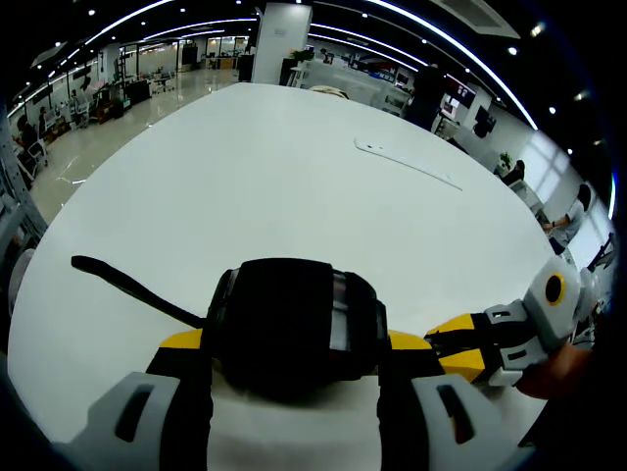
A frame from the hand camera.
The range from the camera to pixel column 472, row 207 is 13.9 in.
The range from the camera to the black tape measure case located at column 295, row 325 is 2.5 in.
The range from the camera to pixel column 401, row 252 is 8.1 in.
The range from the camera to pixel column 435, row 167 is 17.1 in.
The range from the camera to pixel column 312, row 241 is 7.5 in.
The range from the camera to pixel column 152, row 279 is 5.2 in.
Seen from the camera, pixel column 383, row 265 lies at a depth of 7.5 in.
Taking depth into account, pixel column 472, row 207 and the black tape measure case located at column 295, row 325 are 19.4 in apart.
